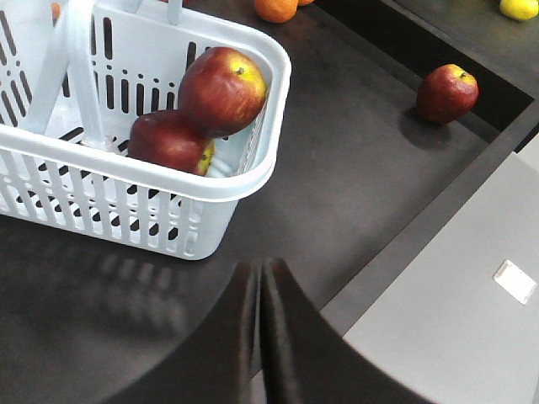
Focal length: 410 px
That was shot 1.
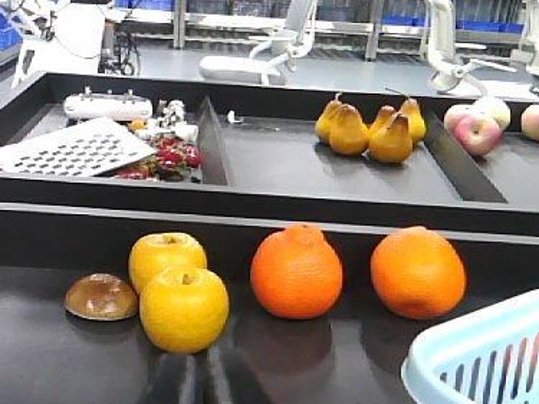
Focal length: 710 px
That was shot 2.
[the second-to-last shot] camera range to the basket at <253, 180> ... 28.0 centimeters
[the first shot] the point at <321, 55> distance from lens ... 67.2 centimeters
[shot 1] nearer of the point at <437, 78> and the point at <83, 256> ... The point at <83, 256>
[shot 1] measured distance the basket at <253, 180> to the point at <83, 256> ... 19.1 centimeters
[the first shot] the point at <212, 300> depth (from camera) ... 37.3 centimeters
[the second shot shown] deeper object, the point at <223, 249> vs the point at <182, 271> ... The point at <223, 249>
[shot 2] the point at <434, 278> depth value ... 72.2 centimeters
